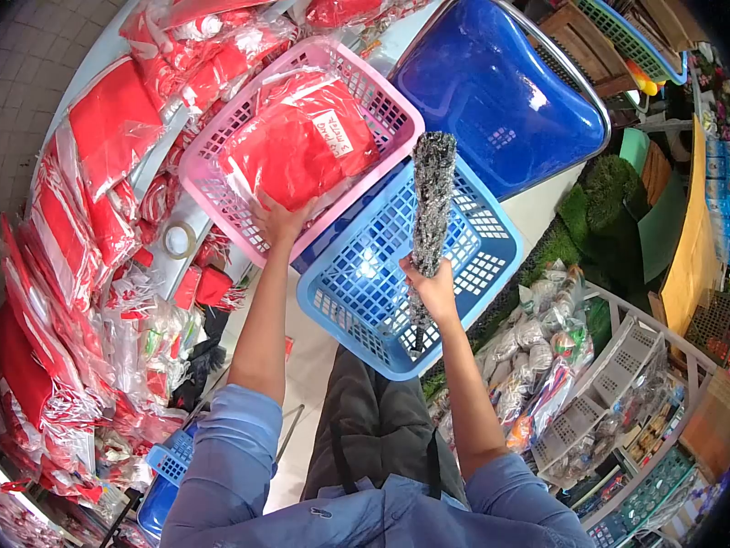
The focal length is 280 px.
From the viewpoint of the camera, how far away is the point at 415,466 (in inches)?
19.36

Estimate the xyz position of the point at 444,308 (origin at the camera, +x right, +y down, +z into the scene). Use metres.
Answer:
(0.115, 0.049, 0.394)

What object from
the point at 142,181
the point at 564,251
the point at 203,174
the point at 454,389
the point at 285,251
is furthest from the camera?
the point at 564,251

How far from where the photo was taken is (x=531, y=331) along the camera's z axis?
0.910m

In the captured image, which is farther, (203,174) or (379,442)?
(379,442)

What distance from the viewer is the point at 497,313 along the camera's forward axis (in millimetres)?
1163

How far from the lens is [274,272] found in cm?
40.3

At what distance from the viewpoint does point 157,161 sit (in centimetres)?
26.2

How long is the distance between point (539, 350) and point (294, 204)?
933 mm

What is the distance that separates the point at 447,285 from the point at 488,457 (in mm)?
261

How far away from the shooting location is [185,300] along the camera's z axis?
2.568 ft

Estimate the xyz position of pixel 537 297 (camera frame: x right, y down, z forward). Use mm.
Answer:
(679, 88, 951)

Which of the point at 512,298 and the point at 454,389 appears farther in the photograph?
the point at 512,298

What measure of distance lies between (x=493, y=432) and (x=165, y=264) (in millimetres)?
805

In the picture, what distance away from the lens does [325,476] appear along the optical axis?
47.2 cm

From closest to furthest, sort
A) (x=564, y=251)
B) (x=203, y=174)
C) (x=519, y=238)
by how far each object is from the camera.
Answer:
(x=203, y=174), (x=519, y=238), (x=564, y=251)

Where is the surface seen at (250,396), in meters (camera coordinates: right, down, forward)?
(-0.123, 0.133, 0.265)

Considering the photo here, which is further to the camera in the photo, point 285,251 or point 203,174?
point 203,174

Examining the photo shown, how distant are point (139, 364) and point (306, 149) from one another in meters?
0.911

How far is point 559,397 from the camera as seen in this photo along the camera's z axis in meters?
0.780

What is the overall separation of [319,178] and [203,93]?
0.330 metres

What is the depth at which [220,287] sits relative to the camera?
946 mm

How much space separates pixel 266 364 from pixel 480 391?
298mm
